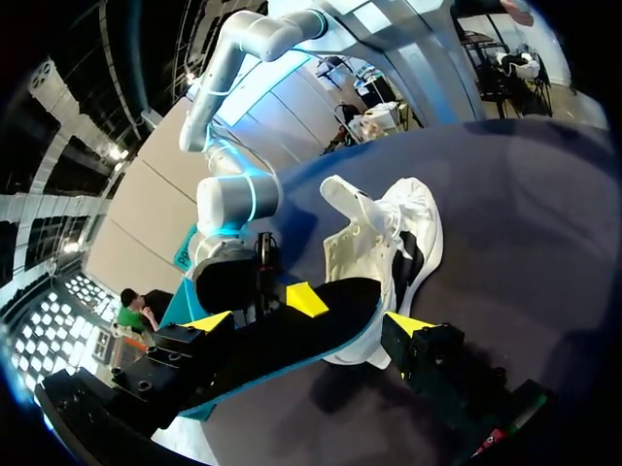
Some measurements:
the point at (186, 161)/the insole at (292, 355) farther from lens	the point at (186, 161)
